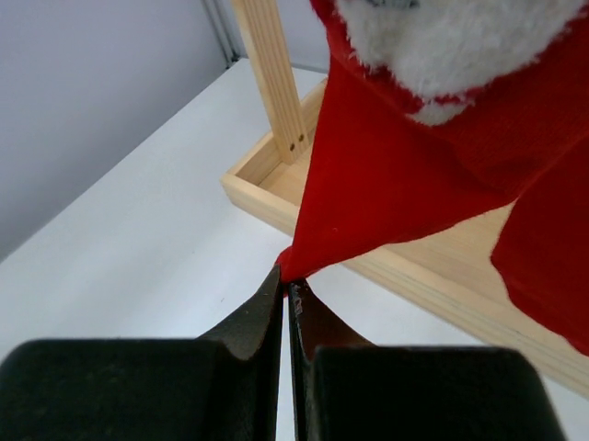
At what distance from the camera does the point at [327, 310] appear?
a) 100 mm b) 147 mm
a) 100 mm
Tell me how far into the scene the point at [440, 373] sits, measured from the camera.
a) 53 mm b) 32 mm
b) 32 mm
Distance of the point at [487, 306] from the lens?
a) 294 mm b) 173 mm
a) 294 mm
Between the point at [306, 163] and the point at [22, 42], how far is it?
a) 448 mm b) 1291 mm c) 761 mm
a) 448 mm
